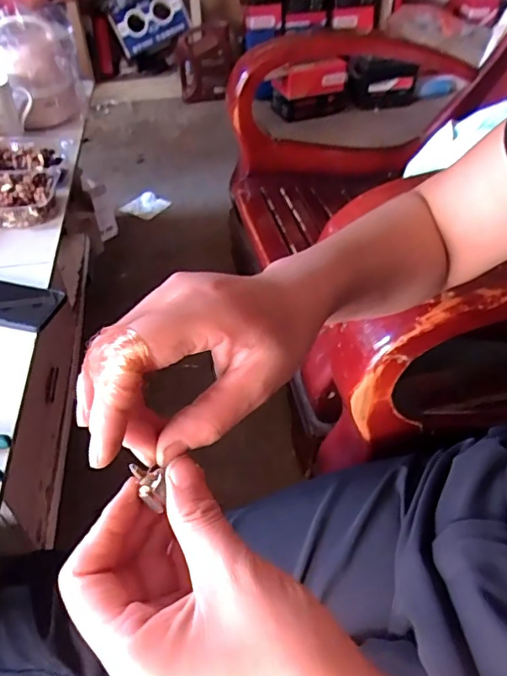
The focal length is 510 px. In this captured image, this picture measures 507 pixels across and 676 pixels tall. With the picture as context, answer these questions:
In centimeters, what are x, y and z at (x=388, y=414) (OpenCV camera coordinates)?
(15.1, 8.5, 57.8)

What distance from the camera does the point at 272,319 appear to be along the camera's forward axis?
23.7 cm

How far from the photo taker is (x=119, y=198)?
1.590 m

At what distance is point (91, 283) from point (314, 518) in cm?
101.7

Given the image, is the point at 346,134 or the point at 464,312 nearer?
the point at 464,312

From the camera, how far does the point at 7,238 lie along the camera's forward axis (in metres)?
0.765

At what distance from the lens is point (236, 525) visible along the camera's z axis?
515mm

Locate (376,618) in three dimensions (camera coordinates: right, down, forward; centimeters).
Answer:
(10.6, 24.4, 44.7)

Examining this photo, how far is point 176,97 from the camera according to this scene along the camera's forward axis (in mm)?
2324

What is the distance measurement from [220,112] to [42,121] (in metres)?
1.274

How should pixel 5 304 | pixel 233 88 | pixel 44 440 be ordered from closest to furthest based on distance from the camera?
pixel 5 304 → pixel 44 440 → pixel 233 88

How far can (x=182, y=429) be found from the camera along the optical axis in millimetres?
222

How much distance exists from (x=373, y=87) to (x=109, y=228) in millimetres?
1431

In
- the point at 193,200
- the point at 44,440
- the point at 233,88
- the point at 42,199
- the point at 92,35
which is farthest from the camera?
the point at 92,35

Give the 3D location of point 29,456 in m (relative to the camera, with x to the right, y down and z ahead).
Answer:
(-0.379, 0.201, 0.844)

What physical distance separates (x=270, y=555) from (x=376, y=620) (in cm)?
10.6

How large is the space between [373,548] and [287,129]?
2.018 meters

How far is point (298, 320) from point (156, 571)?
0.446 feet

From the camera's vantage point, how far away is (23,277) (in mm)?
703

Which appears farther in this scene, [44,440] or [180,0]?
[180,0]

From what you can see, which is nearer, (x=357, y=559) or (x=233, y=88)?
(x=357, y=559)

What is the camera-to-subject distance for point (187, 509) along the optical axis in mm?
212

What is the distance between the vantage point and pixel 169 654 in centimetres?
17.8
